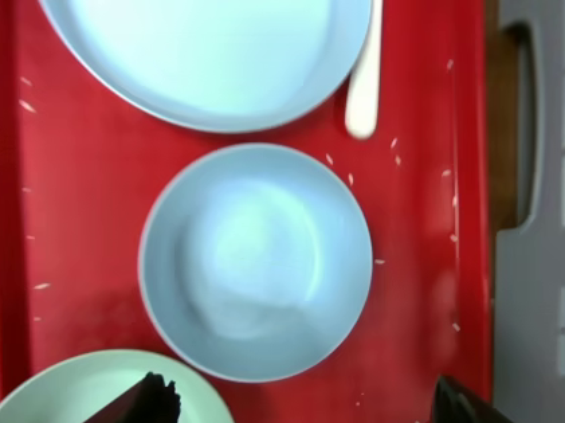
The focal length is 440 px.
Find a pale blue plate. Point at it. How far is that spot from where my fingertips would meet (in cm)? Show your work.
Where the fingertips would meet: pixel (299, 397), depth ~ 9.5 cm
Pale blue plate: pixel (227, 66), depth ~ 25.4 cm
Ahead = object depth - fingertip depth = 25.4 - 9.5 = 15.9 cm
Right of the fingertips ~ -4.4 cm
Down from the fingertips ~ -13.7 cm
Total distance = sqrt(ahead**2 + right**2 + down**2) = sqrt(15.9**2 + (-4.4)**2 + (-13.7)**2) = 21.4 cm
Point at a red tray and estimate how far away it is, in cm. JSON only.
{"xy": [78, 160], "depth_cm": 23.4}
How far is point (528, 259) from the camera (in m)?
0.299
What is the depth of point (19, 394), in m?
0.189
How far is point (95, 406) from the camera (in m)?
0.230
